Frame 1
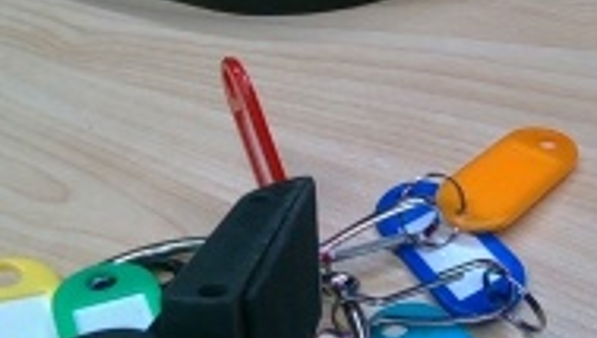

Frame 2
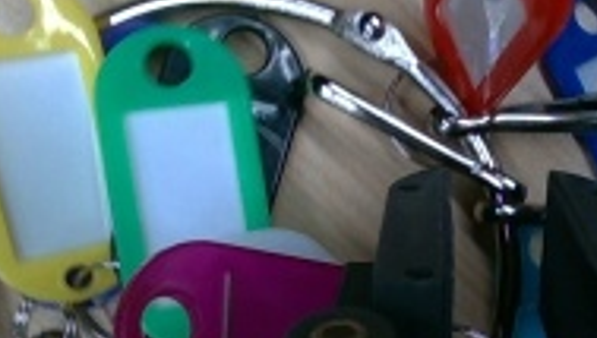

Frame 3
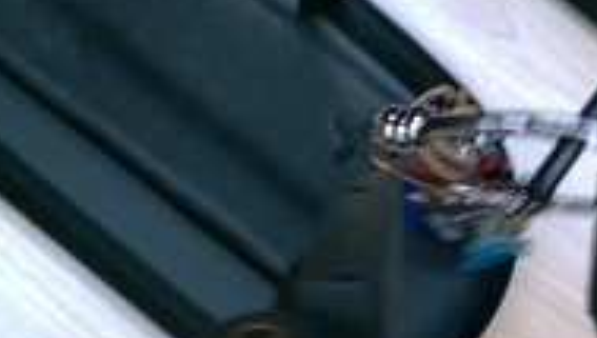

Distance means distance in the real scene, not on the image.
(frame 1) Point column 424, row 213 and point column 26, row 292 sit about 9.1 centimetres from each other.
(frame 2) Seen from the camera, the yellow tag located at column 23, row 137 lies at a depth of 10.7 centimetres.
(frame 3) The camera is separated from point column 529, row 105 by 31.0 centimetres.
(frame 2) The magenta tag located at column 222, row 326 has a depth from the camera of 9.9 centimetres.
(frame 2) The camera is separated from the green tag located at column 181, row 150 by 10.6 centimetres.
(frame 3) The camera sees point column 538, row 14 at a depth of 31.5 centimetres.
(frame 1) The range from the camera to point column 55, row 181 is 21.0 centimetres.
